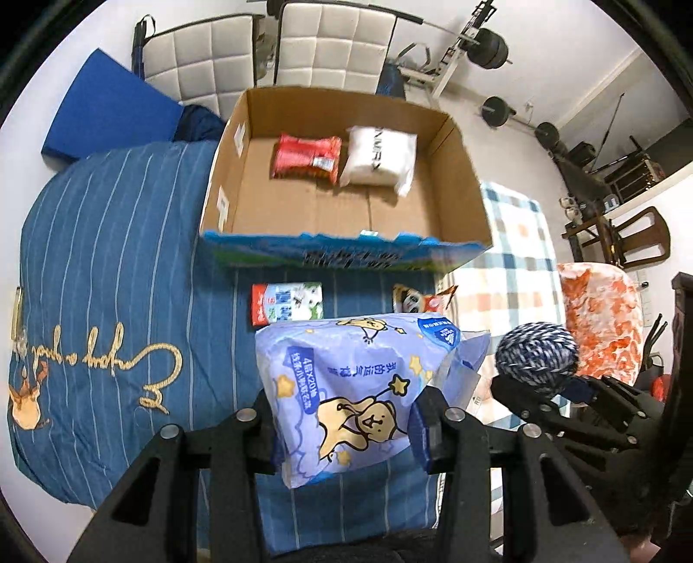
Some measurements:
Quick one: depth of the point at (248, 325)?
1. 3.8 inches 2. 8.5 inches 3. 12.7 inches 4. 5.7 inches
3. 12.7 inches
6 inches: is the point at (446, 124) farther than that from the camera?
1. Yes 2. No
1. Yes
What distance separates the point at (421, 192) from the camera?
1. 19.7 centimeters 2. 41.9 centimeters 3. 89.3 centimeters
2. 41.9 centimeters
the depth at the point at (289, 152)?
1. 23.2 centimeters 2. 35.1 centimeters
2. 35.1 centimeters
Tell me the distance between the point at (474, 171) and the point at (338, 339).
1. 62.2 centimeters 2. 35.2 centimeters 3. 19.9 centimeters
2. 35.2 centimeters
